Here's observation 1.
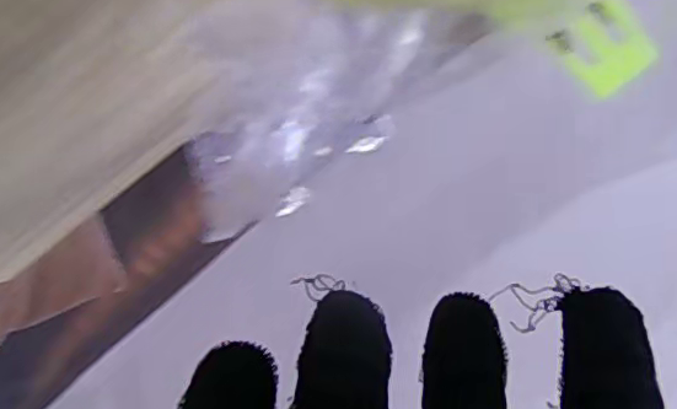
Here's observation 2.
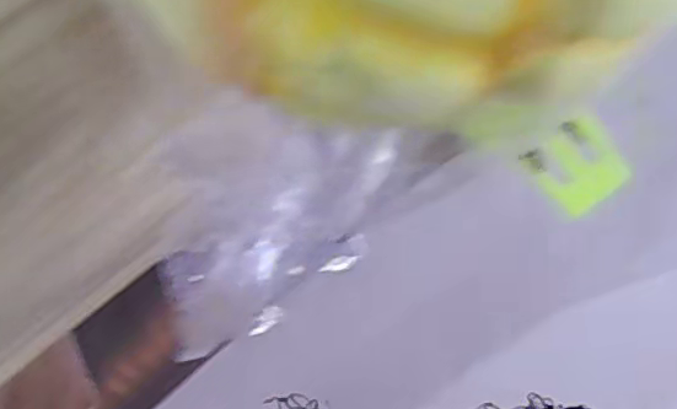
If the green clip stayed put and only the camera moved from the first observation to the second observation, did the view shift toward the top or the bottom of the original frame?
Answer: The top.
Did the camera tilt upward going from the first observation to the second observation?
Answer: Yes.
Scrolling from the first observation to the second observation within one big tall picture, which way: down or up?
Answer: Up.
